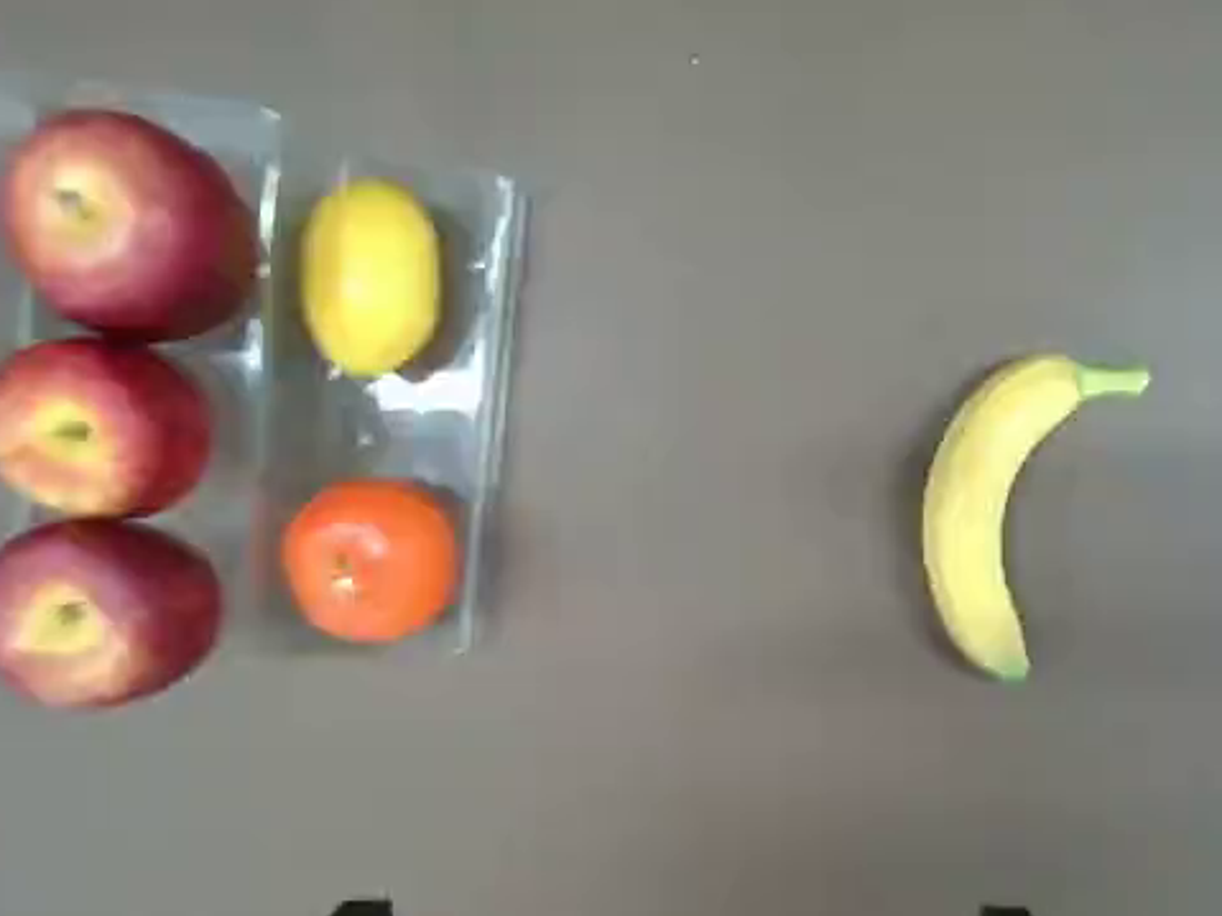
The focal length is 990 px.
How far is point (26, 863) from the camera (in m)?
0.540
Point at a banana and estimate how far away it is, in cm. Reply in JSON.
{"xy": [1031, 394], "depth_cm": 47.9}
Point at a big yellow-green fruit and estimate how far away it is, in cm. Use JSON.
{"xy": [368, 238], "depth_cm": 42.2}
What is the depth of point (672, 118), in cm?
48.1
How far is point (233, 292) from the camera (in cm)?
39.5
